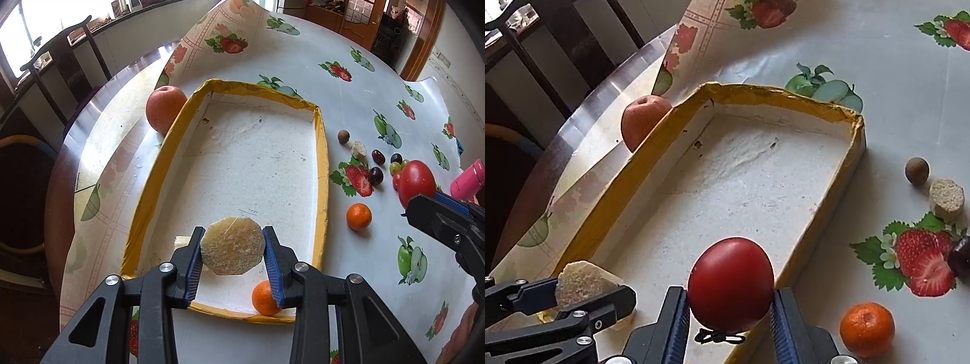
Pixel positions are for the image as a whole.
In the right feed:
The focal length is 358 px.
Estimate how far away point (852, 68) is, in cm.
34.6
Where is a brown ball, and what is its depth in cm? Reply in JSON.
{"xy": [916, 171], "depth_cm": 26.0}
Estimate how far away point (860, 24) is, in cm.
36.0
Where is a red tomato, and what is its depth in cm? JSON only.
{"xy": [730, 284], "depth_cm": 11.0}
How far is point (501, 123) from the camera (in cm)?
110.8
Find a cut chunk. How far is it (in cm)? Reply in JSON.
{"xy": [946, 198], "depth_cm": 23.9}
